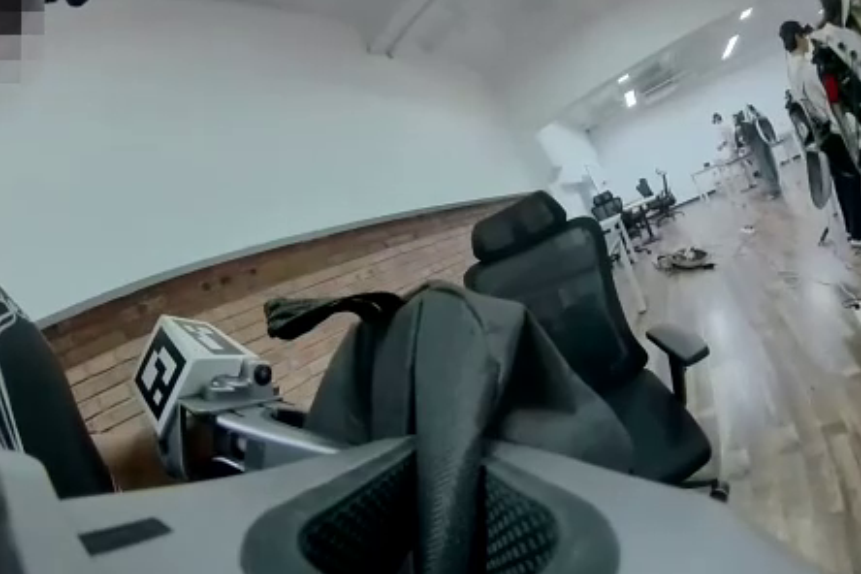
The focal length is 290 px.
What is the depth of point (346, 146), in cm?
135.9
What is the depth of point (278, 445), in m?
0.149
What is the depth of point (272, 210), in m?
1.034
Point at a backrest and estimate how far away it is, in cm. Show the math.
Location: (540, 260)
Opposite edges: (486, 218), (639, 342)
Apparent size = √((639 - 486)² + (342 - 218)²) = 197 px
Physical size ≈ 68.3 cm
Distance = focal length · physical size / apparent size = 290 · 68.3 / 197 = 100.5 cm
